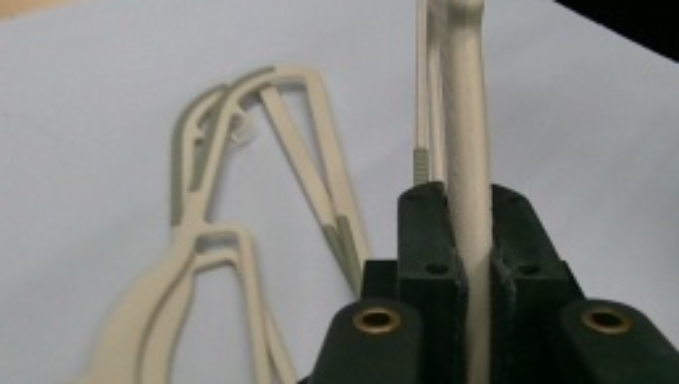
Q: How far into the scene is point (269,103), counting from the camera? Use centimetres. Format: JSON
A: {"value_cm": 37.9}
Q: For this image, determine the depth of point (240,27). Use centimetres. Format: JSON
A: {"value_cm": 44.4}
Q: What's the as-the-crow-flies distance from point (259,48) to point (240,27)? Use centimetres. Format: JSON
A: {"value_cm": 3.1}
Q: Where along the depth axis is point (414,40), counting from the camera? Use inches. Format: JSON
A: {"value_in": 18.0}
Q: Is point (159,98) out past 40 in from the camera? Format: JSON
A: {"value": false}
